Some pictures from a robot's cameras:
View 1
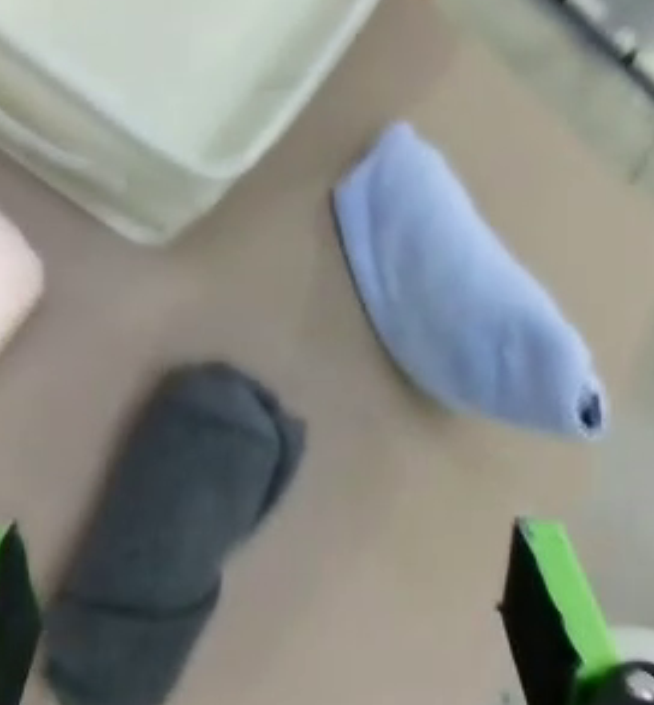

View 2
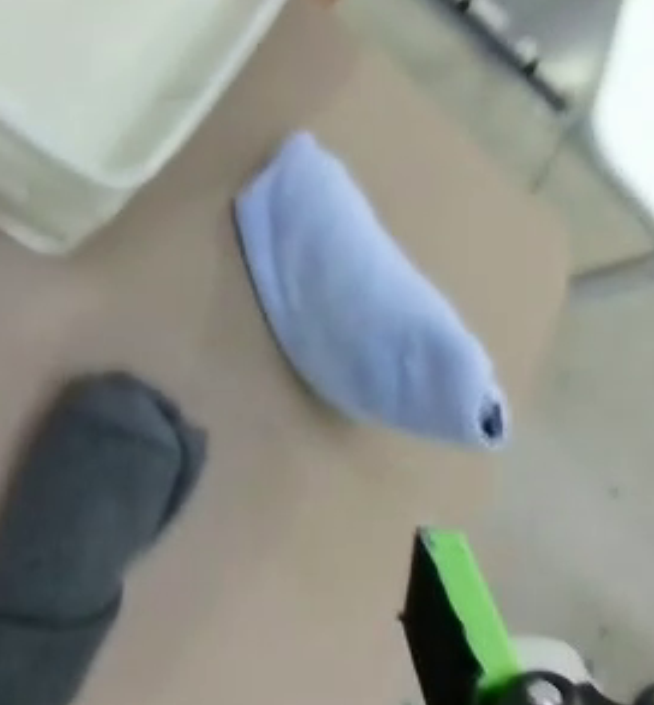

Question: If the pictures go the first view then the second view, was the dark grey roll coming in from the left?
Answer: No.

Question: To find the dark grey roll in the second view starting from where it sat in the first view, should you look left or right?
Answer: Left.

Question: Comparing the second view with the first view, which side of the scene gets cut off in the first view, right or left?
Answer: Right.

